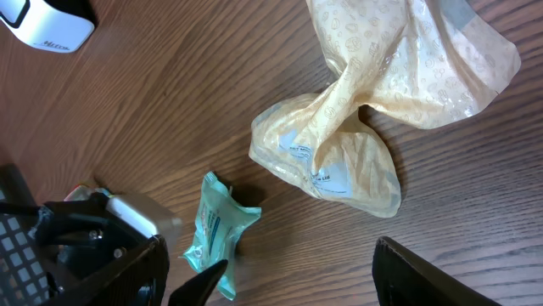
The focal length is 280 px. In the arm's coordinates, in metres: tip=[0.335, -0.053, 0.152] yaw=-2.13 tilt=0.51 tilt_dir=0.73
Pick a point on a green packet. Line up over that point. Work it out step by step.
Green packet: pixel (225, 218)
Where the gripper would land: (346, 162)
Offset right in the picture ≈ -0.122 m
Offset up in the picture ≈ -0.086 m
Picture right, in the arm's axes = (cos(yaw), sin(yaw)) = (cos(-2.13), sin(-2.13)) = (-0.531, -0.848)
Picture up, in the arm's axes = (-sin(yaw), cos(yaw)) = (0.848, -0.531)
Move = offset right × picture right + offset up × picture up = -0.122 × (-0.531, -0.848) + (-0.086) × (0.848, -0.531) = (-0.008, 0.149) m
New position = tip + move = (0.335, -0.053) + (-0.008, 0.149) = (0.327, 0.096) m
Length of the move = √((-0.008)² + 0.149²) = 0.149 m
Lined up to begin with (within 0.02 m)? 0.149 ≥ 0.02, so no
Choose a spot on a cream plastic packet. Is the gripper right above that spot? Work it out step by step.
Cream plastic packet: pixel (422, 63)
Where the gripper would land: (346, 162)
Offset right in the picture ≈ 0.037 m
Offset up in the picture ≈ 0.064 m
Picture right, in the arm's axes = (cos(yaw), sin(yaw)) = (cos(-2.13), sin(-2.13)) = (-0.531, -0.848)
Picture up, in the arm's axes = (-sin(yaw), cos(yaw)) = (0.848, -0.531)
Move = offset right × picture right + offset up × picture up = 0.037 × (-0.531, -0.848) + 0.064 × (0.848, -0.531) = (0.035, -0.065) m
New position = tip + move = (0.335, -0.053) + (0.035, -0.065) = (0.370, -0.118) m
Length of the move = √(0.035² + (-0.065)²) = 0.074 m
Lined up (within 0.02 m)? 0.074 ≥ 0.02, so no
